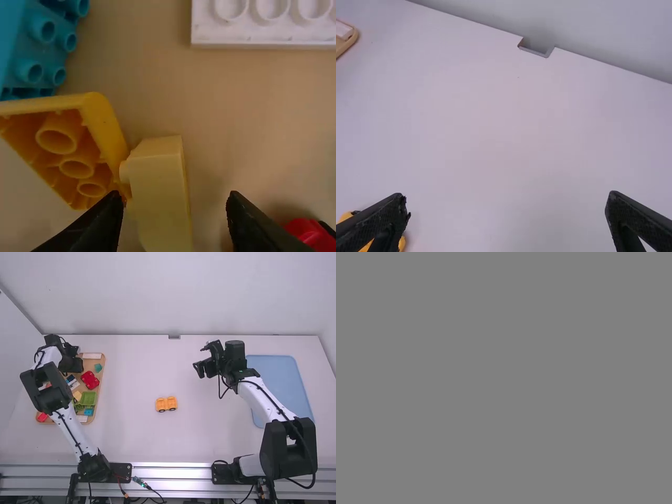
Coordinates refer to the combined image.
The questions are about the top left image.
Laterally, the pale-yellow block near (160, 199) lies away from the gripper tips by 0.5 cm to the left.
